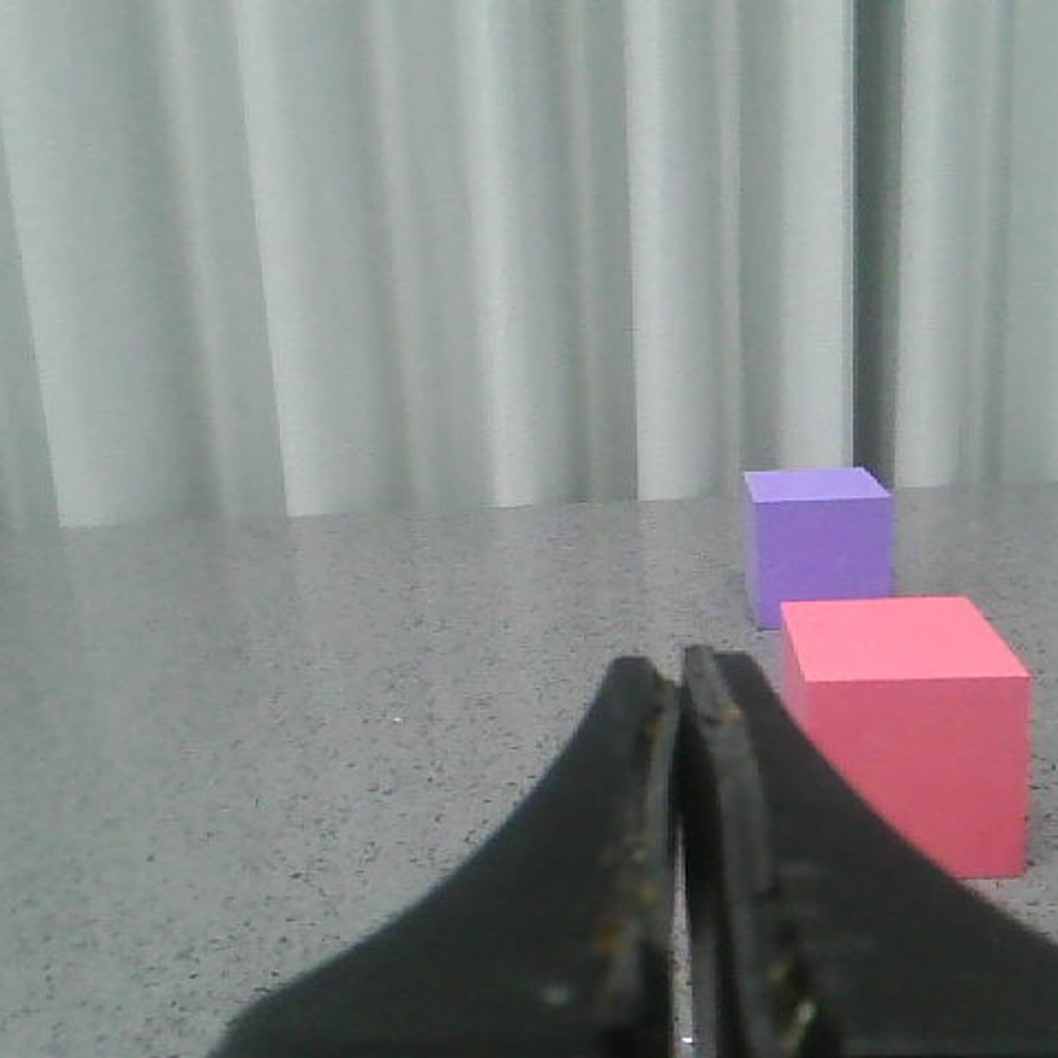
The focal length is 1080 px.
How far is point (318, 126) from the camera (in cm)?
67.8
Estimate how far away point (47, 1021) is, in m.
0.260
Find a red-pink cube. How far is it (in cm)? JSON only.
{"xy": [907, 688], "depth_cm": 28.8}
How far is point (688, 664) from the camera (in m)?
0.117
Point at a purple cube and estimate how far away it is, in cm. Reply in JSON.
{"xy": [818, 527], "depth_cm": 47.9}
